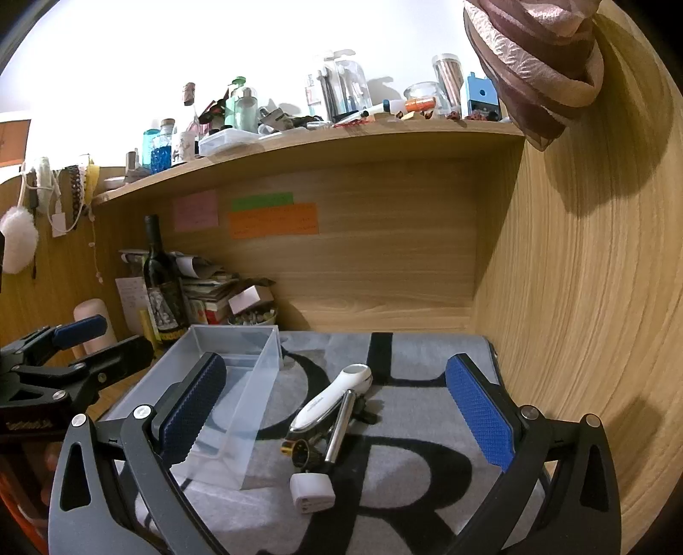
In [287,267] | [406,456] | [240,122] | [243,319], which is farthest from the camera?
[287,267]

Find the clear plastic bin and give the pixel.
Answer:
(239,384)

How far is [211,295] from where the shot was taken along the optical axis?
492mm

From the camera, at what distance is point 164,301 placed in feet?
1.389

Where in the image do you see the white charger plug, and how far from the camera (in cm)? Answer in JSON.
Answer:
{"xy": [312, 491], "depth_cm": 17.5}

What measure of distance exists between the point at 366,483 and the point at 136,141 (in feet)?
3.251

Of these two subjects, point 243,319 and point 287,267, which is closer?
point 243,319

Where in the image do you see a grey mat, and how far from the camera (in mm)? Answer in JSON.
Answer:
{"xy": [427, 483], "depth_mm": 197}

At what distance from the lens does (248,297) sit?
518 mm

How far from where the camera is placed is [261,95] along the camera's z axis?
474mm

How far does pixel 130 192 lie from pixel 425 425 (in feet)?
1.944

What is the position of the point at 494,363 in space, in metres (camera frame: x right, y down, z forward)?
(0.251, 0.126, 0.345)

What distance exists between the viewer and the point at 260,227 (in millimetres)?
548

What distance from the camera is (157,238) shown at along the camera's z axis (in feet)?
1.360

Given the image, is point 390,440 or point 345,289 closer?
point 390,440

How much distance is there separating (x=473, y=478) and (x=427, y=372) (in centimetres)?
20.5

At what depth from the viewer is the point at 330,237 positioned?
1.725 ft

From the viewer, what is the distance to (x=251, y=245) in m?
0.565

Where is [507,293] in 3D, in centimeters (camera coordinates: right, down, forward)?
(25.1, 1.5, 32.4)

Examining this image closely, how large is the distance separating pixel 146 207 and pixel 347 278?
0.569 metres
